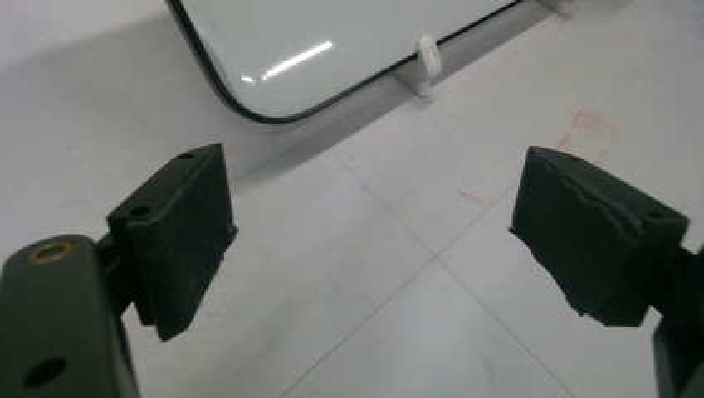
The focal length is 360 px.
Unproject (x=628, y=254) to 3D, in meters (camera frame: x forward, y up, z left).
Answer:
(0.066, -0.010, -0.051)

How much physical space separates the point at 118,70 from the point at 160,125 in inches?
2.03

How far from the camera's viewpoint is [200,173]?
83 millimetres

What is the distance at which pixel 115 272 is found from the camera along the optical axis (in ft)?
0.217

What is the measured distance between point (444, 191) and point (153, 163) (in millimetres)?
149

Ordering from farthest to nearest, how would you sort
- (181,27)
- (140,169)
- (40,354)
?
(140,169)
(181,27)
(40,354)

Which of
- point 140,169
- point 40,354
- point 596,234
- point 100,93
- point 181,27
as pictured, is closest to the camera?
point 40,354

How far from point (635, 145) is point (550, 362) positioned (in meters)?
0.158

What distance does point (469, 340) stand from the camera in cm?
15.0

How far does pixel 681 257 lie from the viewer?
0.216ft

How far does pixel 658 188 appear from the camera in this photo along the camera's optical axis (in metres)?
0.207

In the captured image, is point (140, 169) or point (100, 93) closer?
point (140, 169)

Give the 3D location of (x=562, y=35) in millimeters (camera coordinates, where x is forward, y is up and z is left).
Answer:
(277, 127, -165)

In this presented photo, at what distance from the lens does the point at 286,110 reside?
0.540ft

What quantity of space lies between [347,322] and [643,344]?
13.2cm

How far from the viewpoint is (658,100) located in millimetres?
249

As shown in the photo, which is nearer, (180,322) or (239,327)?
(180,322)

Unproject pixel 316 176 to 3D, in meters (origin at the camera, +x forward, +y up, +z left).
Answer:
(0.186, 0.011, 0.018)

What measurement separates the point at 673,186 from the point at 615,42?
138 mm

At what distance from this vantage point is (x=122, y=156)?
0.180 m

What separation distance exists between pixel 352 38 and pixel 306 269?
4.47 inches

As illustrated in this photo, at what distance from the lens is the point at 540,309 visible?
0.161 metres

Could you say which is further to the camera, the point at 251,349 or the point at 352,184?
the point at 352,184
